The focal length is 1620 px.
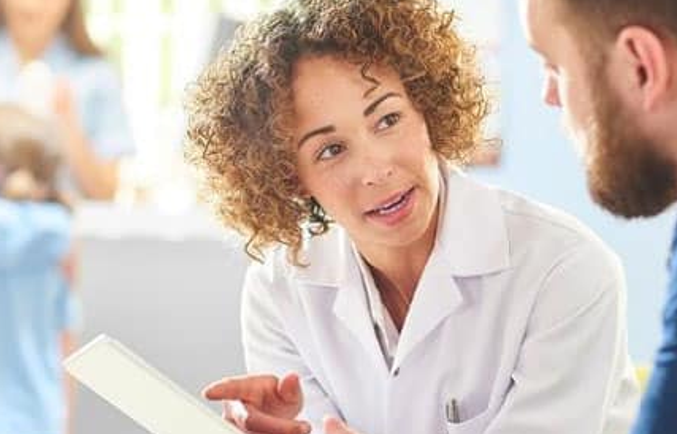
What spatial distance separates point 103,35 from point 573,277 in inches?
82.2

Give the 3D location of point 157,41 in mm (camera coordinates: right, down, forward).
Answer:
(-381, -369, 3412)

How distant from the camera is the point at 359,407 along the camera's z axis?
1611 mm

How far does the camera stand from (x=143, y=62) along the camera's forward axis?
3399mm

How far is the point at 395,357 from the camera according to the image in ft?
5.18

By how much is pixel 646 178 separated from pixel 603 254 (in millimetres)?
442

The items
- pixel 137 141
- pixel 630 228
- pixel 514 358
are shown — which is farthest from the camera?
pixel 137 141

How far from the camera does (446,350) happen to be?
5.11 feet

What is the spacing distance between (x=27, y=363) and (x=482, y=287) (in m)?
1.49

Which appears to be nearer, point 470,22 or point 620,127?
point 620,127

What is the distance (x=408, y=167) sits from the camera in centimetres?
159

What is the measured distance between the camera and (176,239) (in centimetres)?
302

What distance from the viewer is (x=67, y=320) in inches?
115

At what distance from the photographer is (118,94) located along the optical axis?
3.12 meters

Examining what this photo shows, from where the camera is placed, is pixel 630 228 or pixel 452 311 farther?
pixel 630 228

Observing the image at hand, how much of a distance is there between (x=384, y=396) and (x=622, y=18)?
61 centimetres

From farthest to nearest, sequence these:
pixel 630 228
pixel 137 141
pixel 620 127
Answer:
pixel 137 141 → pixel 630 228 → pixel 620 127

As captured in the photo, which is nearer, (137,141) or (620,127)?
(620,127)

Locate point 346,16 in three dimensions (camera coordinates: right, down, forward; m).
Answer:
(0.01, -0.20, 1.63)

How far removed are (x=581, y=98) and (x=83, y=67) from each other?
6.84 ft

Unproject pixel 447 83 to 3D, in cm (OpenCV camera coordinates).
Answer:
(11, -14, 171)

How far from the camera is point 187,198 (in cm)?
318

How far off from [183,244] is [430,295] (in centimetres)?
151
